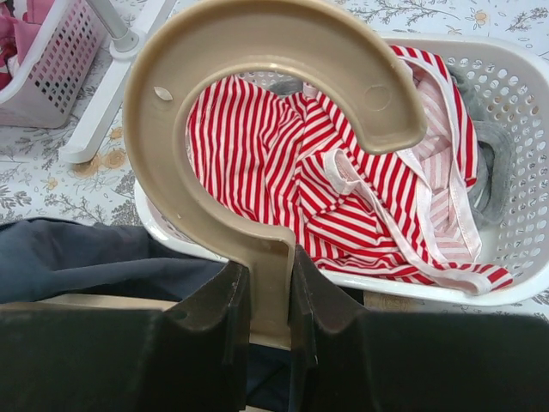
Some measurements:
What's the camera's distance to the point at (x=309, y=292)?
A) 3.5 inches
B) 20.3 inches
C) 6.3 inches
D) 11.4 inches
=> A)
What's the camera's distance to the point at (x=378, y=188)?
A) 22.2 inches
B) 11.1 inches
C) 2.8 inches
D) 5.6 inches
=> B)
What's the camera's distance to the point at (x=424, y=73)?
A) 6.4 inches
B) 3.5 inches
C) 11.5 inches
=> C)
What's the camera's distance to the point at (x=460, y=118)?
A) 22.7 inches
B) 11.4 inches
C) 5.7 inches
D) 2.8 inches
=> B)
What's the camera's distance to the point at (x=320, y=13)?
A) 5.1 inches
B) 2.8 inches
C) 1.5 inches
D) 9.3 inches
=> B)
